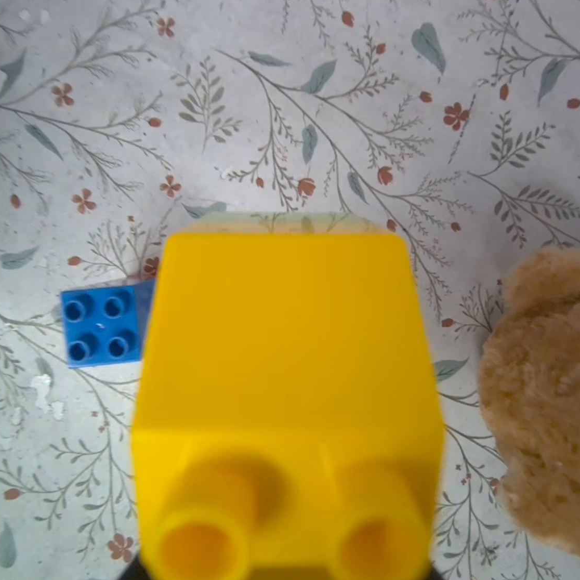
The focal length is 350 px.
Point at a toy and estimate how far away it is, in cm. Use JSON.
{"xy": [105, 315], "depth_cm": 14.9}
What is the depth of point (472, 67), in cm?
23.6
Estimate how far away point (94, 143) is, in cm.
22.3
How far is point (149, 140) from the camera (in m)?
0.23
